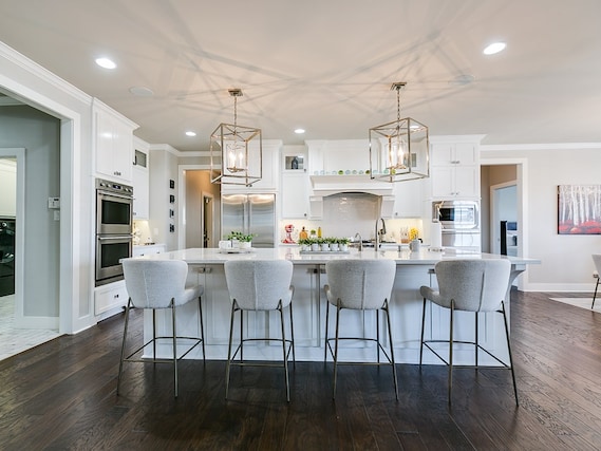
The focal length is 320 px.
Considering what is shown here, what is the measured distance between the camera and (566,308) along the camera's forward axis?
4.60 m

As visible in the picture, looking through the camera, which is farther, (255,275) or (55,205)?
(55,205)

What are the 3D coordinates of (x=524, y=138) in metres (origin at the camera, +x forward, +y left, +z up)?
(5.54, -3.79, 1.47)

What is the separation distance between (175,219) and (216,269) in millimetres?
3461

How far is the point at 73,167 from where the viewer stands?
132 inches

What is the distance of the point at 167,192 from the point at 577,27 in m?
5.52

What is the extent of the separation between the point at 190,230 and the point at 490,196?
688cm

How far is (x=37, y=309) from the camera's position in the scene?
11.3ft

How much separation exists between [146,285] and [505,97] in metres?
4.29

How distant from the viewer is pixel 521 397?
2212mm

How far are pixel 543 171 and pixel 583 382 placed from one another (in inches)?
184

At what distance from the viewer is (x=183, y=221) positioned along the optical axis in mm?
5854

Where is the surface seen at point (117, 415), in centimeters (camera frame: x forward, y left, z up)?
(189, 112, -116)

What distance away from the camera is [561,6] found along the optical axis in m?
2.24

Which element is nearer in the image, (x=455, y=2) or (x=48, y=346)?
(x=455, y=2)

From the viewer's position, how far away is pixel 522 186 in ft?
19.4

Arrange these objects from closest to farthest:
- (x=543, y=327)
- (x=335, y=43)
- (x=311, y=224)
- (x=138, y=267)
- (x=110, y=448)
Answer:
(x=110, y=448) < (x=138, y=267) < (x=335, y=43) < (x=543, y=327) < (x=311, y=224)

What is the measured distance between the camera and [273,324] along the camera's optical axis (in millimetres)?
2728

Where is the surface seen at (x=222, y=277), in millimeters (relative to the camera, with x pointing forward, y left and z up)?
(2721, 684, -450)

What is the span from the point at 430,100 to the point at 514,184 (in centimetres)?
399

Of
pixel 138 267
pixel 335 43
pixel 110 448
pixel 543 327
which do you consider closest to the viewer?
pixel 110 448

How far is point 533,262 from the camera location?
8.02 ft

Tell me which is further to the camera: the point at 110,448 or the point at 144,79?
the point at 144,79
